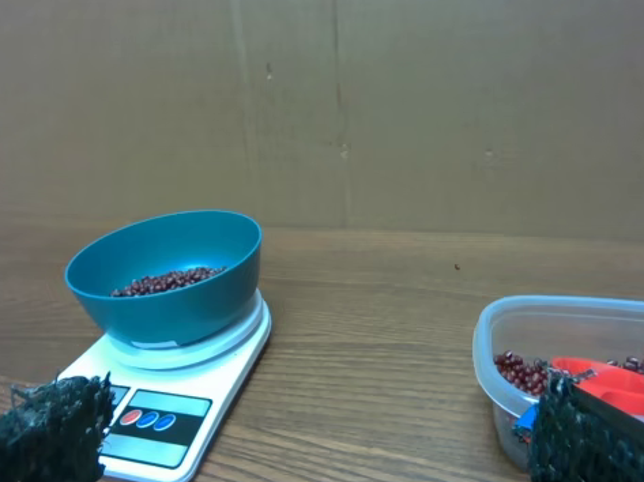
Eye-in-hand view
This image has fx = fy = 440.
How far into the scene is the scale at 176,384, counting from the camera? The scale at 176,384 appears at a camera distance of 34.3 cm.
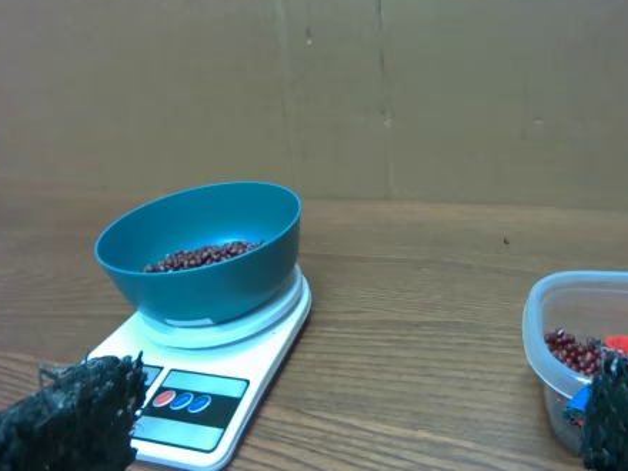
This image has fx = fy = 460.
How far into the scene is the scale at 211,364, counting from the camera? The scale at 211,364 appears at a camera distance of 34.3 cm.
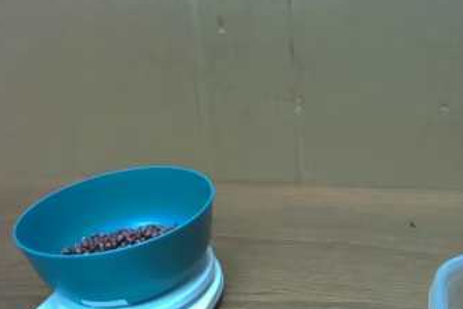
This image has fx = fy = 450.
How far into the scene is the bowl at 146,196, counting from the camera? The bowl at 146,196 appears at a camera distance of 46.3 cm.
